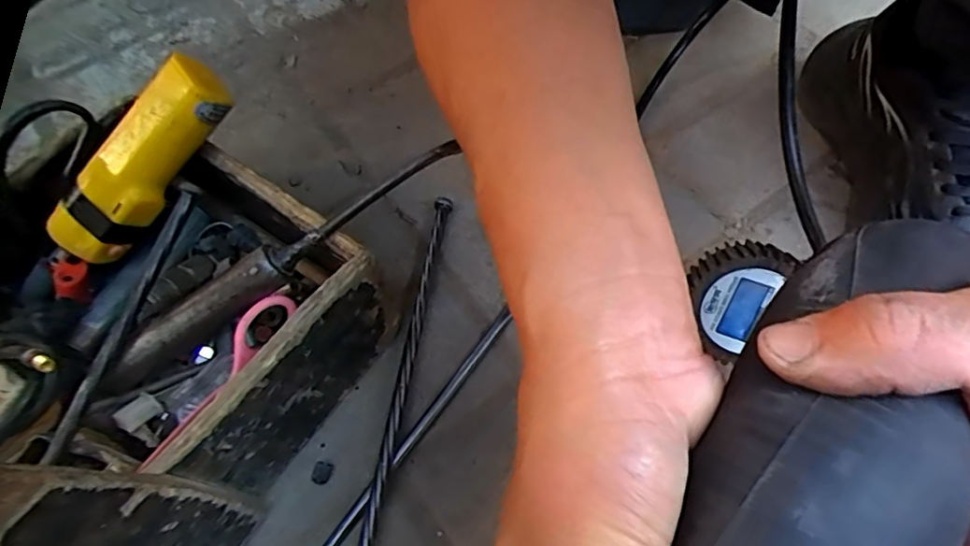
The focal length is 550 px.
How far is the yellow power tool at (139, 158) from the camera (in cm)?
32.9
